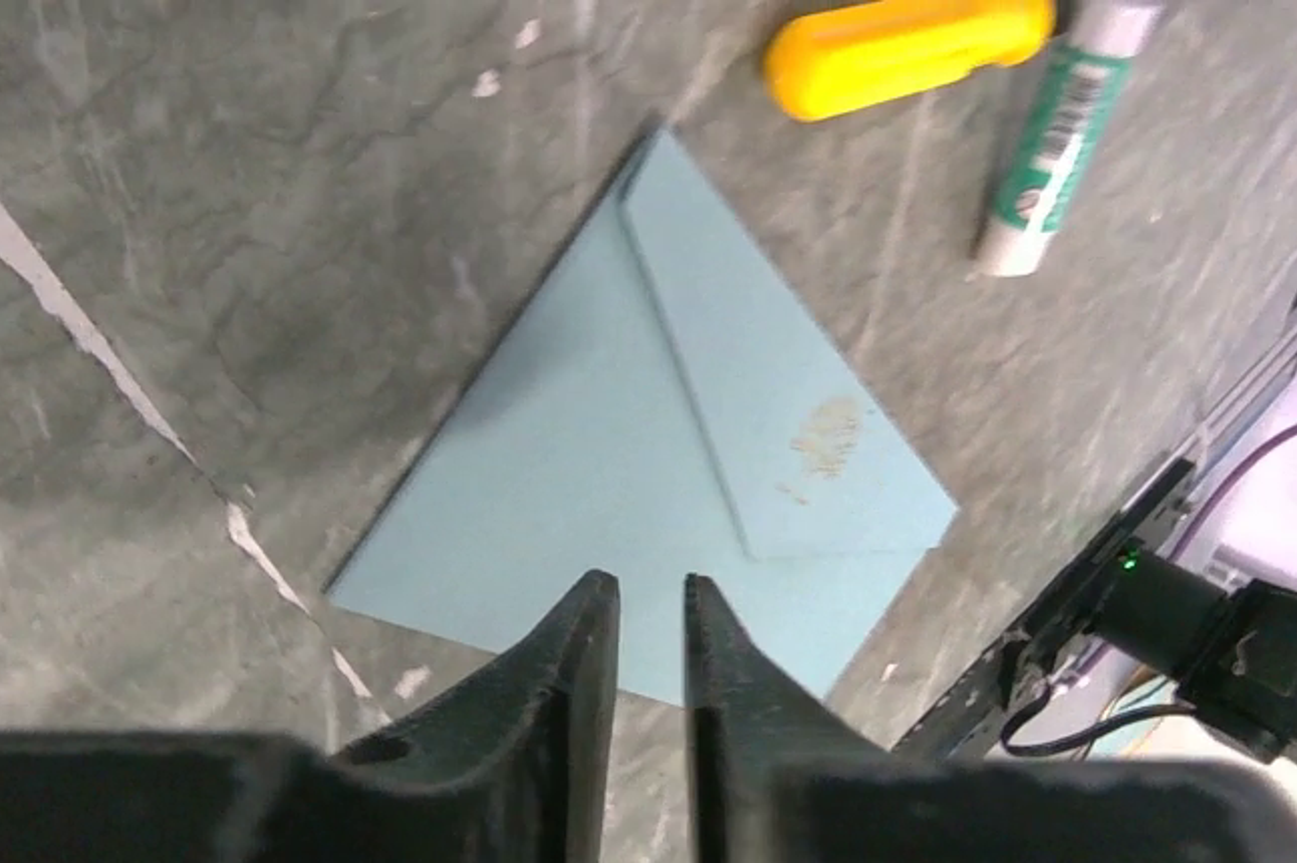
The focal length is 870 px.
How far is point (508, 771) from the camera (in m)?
0.067
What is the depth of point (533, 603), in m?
0.203
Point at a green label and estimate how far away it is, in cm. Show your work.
Position in the image: (1085, 79)
Opposite edges: (1026, 123), (1090, 152)
Apparent size = sqrt((1090 - 1026)^2 + (152 - 123)^2) = 70 px
Physical size: about 1.9 cm
Distance from the camera = focal length * physical size / apparent size = 870 * 1.9 / 70 = 23.6 cm
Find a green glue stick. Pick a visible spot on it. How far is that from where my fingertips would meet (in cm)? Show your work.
Where the fingertips would meet: pixel (648, 589), depth: about 14.9 cm
Green glue stick: pixel (1039, 175), depth: about 23.7 cm
Forward = object depth - fingertip depth = 23.7 - 14.9 = 8.8 cm
Right of the fingertips: about 10.4 cm
Down from the fingertips: about -10.3 cm
Total distance = sqrt(forward^2 + right^2 + down^2) = sqrt(8.8^2 + 10.4^2 + (-10.3)^2) = 17.1 cm
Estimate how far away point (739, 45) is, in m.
0.170
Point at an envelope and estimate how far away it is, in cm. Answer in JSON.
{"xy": [665, 442], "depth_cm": 20.7}
